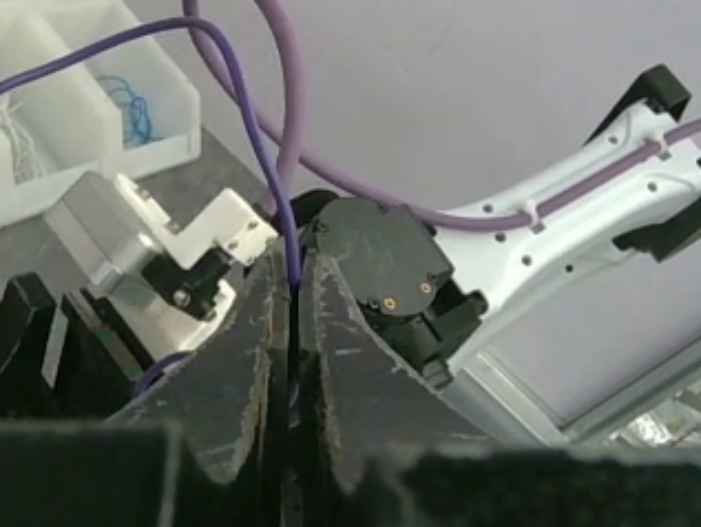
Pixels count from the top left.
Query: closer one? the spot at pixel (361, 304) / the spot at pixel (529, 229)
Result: The spot at pixel (361, 304).
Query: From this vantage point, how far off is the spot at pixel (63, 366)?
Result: About 322 mm.
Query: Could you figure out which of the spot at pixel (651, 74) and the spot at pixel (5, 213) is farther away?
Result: The spot at pixel (5, 213).
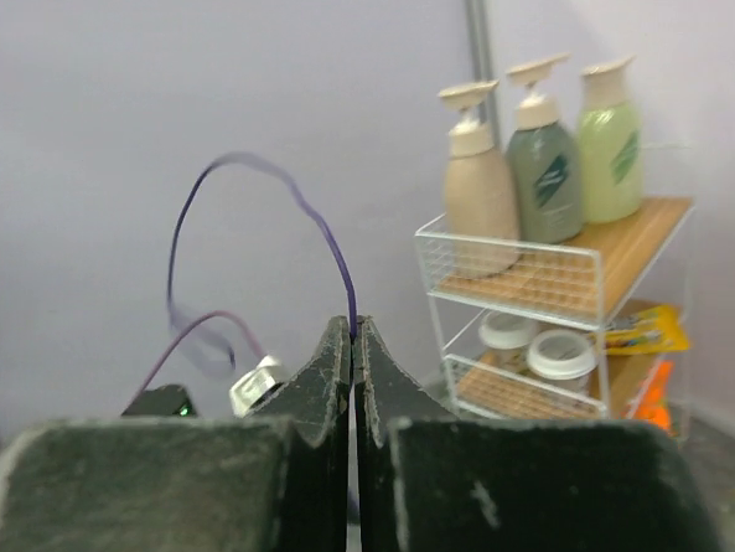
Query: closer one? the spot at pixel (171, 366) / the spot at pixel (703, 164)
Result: The spot at pixel (703, 164).
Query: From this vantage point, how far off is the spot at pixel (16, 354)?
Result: About 705 mm.
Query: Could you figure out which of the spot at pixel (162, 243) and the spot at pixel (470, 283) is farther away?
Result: The spot at pixel (162, 243).
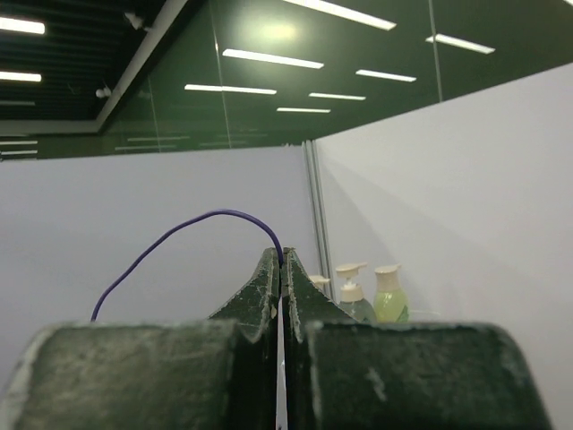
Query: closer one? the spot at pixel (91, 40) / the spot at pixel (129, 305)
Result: The spot at pixel (129, 305).
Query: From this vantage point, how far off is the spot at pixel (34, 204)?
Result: About 740 mm.
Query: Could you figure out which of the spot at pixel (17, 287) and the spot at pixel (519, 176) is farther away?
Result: The spot at pixel (17, 287).
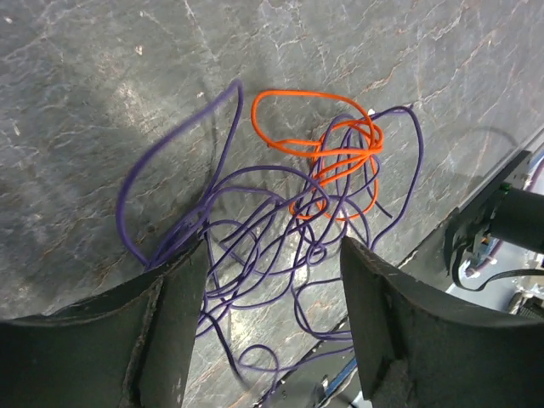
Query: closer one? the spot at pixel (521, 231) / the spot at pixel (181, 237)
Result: The spot at pixel (181, 237).
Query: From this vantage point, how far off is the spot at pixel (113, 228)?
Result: About 123 mm.
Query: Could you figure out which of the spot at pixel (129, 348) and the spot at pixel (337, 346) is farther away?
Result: The spot at pixel (337, 346).
